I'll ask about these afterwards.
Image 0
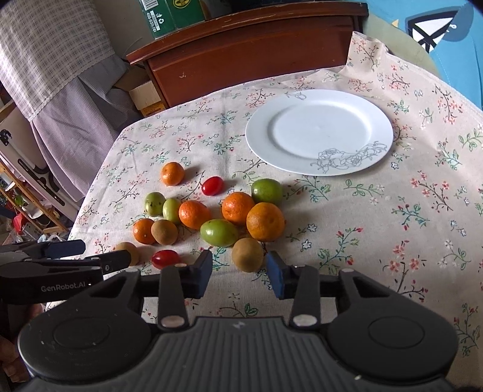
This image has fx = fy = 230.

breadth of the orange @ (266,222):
4 cm
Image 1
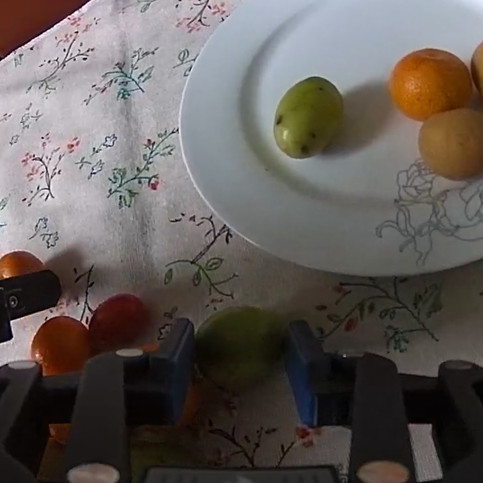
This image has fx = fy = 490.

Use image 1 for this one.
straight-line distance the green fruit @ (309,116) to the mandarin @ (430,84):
5 cm
